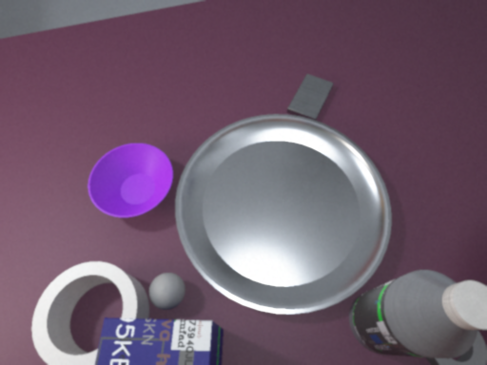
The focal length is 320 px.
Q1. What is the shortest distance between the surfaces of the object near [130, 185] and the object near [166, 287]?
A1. approx. 7.6 cm

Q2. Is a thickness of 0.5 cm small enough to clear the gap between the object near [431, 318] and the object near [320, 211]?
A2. yes

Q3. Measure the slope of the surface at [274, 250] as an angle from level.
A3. approx. 0 degrees

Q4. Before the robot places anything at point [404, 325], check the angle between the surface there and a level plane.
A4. approx. 61 degrees

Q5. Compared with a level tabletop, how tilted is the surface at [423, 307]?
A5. approx. 60 degrees

